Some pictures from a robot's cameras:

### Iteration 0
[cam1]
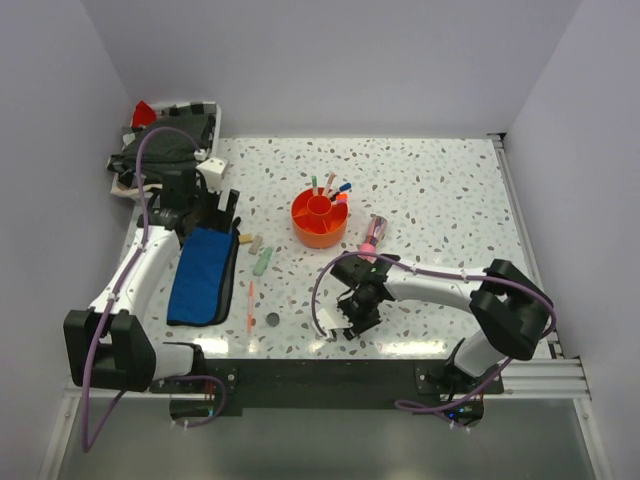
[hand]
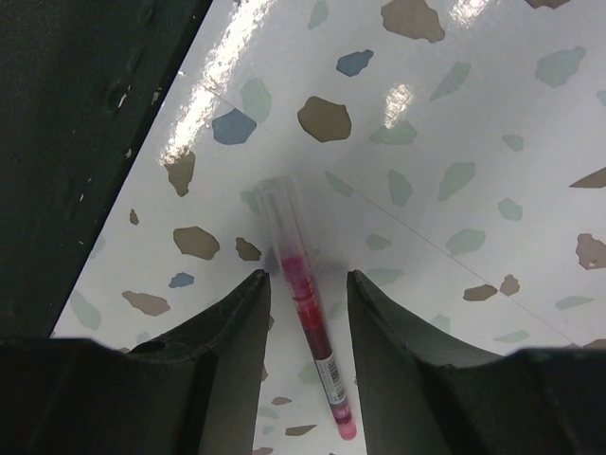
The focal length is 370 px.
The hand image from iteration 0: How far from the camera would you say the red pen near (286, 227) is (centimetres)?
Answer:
Depth: 14.8 cm.

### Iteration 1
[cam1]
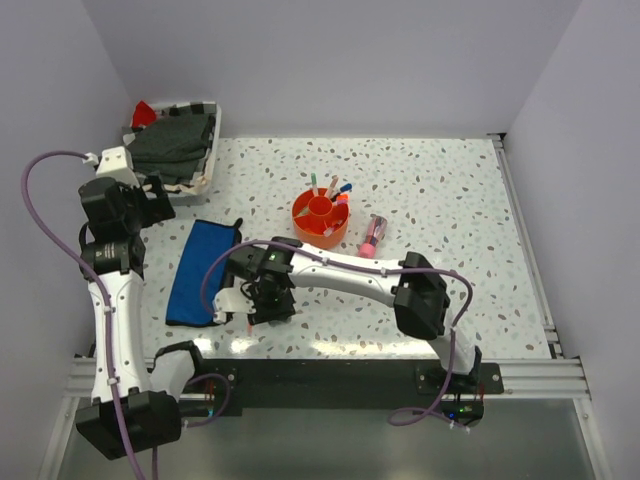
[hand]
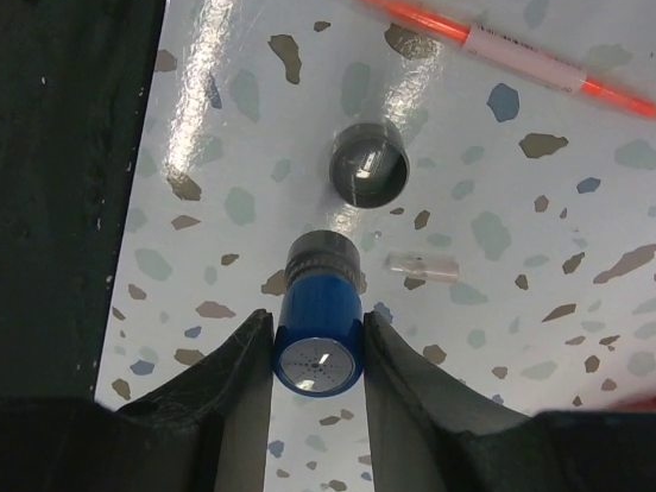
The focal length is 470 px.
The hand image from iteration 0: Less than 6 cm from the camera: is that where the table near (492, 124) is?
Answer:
no

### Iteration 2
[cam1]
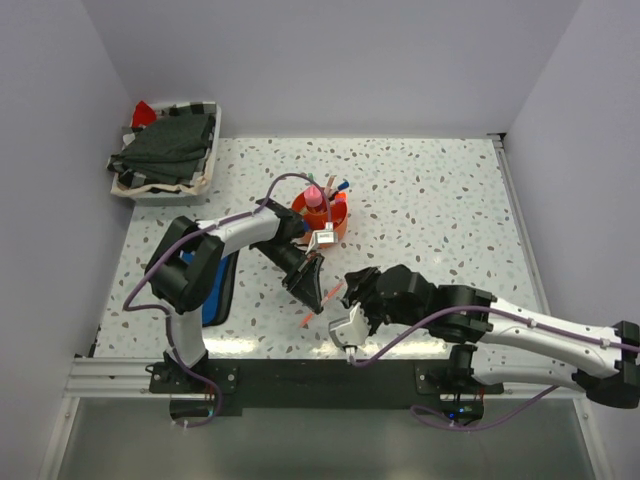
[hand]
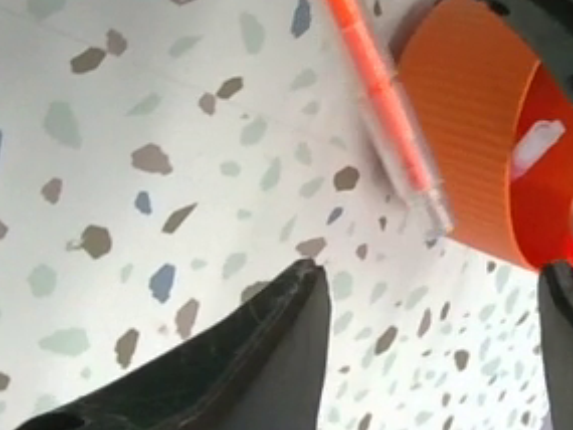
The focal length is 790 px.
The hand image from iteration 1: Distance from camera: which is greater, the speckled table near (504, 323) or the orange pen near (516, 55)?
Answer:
My answer is the speckled table.
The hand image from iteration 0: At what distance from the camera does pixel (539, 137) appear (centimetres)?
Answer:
12.9 cm from the camera.
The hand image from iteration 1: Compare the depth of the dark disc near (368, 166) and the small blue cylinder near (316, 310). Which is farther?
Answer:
The dark disc is further.
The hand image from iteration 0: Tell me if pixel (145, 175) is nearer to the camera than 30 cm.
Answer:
yes
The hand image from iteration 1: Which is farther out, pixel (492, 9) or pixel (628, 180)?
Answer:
That would be pixel (628, 180).
